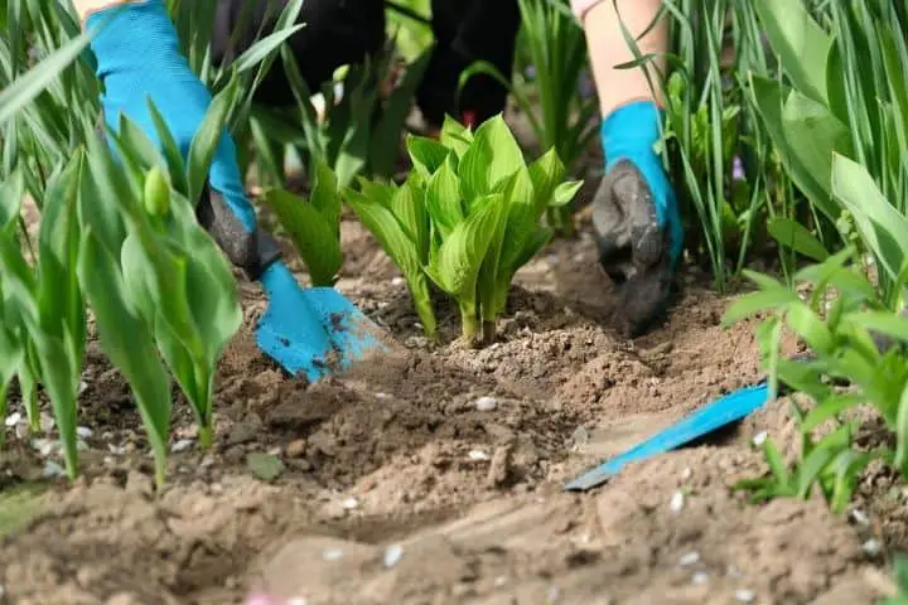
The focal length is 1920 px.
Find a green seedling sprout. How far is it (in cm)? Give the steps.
Position in the image: (465, 217)
Opposite edges: (420, 315), (508, 129)
Size in pixels = √((508 − 420)² + (315 − 129)²) = 206 px
Actual size ≈ 15.7 cm
Distance from the camera = focal length × actual size ÷ size in pixels = 1920 × 15.7 ÷ 206 = 146.3 cm
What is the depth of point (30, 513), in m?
1.18
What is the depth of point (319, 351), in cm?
142.1
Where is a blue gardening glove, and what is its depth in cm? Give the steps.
Position in the image: (636, 212)
Opposite edges: (628, 103), (643, 328)
Size in pixels = √((643 − 628)² + (328 − 103)²) = 225 px
Actual size ≈ 18.2 cm
Distance from the camera = focal length × actual size ÷ size in pixels = 1920 × 18.2 ÷ 225 = 155.3 cm
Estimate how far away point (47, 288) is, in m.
1.20
